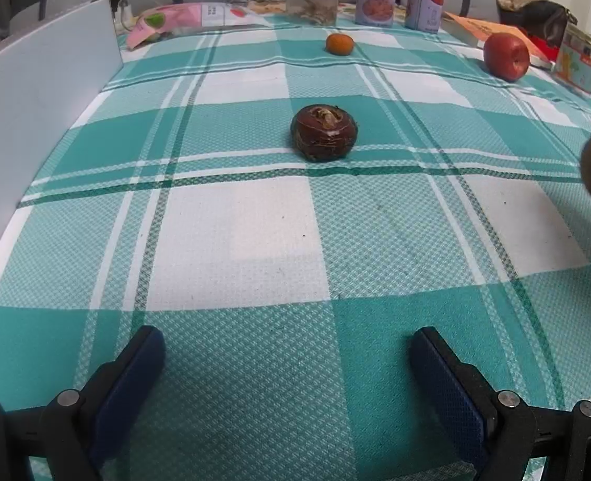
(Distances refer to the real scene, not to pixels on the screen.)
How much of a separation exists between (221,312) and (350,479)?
7.9 centimetres

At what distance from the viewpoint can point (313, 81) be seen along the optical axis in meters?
0.261

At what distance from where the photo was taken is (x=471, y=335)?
11.4cm

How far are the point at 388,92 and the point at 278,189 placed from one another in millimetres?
161

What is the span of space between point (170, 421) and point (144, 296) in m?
0.055

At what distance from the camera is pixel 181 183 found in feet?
0.562

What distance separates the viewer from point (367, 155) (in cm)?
18.9

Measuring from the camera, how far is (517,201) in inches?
6.61

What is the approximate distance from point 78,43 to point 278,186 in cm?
25.9

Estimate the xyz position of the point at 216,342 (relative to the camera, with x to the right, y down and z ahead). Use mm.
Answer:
(-29, 38, 114)

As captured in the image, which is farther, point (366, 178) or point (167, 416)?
point (366, 178)

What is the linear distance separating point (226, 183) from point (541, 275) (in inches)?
7.00

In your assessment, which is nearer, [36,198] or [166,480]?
[166,480]

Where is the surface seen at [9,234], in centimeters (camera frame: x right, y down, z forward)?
(-18.3, -0.4, 14.6)

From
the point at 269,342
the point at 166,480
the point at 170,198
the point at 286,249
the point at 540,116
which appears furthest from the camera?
the point at 540,116

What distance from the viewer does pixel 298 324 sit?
0.119 meters

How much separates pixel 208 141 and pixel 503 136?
23.5 centimetres

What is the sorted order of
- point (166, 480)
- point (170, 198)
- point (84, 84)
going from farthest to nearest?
point (84, 84)
point (170, 198)
point (166, 480)

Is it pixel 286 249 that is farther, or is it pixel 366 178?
pixel 366 178

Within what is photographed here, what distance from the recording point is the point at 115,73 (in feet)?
1.006

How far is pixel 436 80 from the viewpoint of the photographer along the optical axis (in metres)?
0.285

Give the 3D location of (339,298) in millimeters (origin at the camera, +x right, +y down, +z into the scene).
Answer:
(18, 23, 127)

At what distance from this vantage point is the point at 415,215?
0.157 meters
